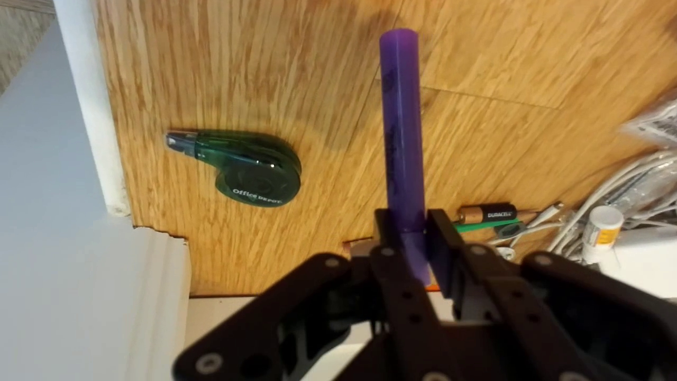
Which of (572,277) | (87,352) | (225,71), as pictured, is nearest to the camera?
(572,277)

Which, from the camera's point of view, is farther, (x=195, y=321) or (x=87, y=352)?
(x=195, y=321)

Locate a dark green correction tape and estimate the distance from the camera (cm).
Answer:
[256,171], 23.4 cm

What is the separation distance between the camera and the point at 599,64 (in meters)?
0.24

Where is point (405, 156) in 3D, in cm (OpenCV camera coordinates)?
(2.7, -1.5, 16.2)

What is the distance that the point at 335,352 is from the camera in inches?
14.73

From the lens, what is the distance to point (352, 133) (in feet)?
0.83

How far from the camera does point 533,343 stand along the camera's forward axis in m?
0.08

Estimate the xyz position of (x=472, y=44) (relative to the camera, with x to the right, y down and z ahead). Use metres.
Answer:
(0.073, -0.084, 0.217)

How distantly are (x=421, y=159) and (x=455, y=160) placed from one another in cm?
12.7

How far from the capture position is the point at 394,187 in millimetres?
164

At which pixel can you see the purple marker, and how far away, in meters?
(403,127), 0.165 meters

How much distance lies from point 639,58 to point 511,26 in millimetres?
95

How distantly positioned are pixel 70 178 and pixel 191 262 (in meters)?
0.11

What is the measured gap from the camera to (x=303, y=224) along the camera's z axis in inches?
12.39

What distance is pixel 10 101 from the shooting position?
347mm

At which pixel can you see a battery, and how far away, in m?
(486, 213), 0.320 m

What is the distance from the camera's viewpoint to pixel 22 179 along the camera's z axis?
0.29 metres

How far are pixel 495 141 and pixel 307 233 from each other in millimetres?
162

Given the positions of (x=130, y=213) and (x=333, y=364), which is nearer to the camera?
(x=130, y=213)
